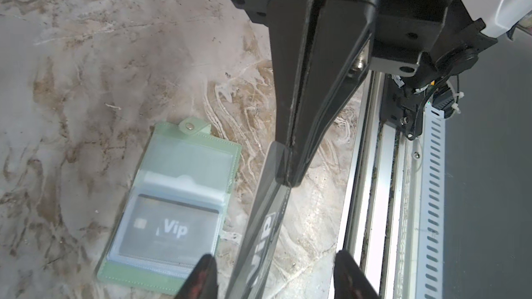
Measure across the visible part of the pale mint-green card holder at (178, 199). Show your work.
True size ≈ 10.2 cm
Edge pixels: (130, 191), (221, 227)
Apparent size = sqrt((221 - 130)^2 + (227 - 191)^2) = 98 px
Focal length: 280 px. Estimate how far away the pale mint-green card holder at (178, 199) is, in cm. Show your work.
Depth = focal length * true size / apparent size = 280 * 10.2 / 98 = 29.1 cm
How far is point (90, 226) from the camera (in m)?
0.282
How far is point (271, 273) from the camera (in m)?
0.312
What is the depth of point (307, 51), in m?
0.125
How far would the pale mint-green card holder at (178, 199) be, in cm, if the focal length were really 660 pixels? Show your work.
Depth = focal length * true size / apparent size = 660 * 10.2 / 98 = 68.7 cm
